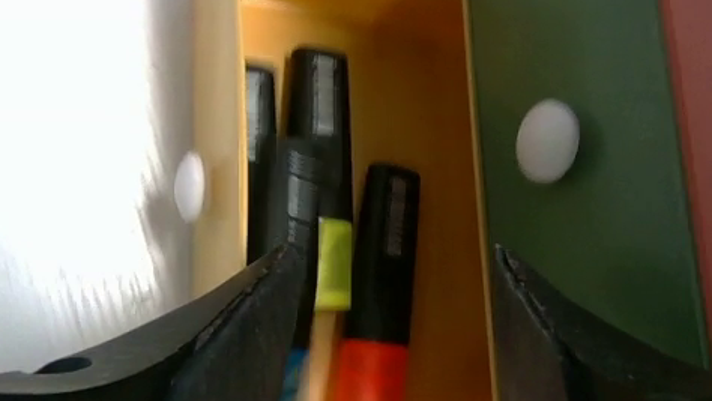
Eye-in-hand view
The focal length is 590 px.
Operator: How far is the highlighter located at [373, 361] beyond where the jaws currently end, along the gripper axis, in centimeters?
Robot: ~1.0 centimeters
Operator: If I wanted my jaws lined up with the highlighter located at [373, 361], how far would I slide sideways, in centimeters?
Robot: left 1.1 centimeters
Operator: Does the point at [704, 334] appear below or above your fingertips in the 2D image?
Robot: below
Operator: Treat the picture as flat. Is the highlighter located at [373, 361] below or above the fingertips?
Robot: below
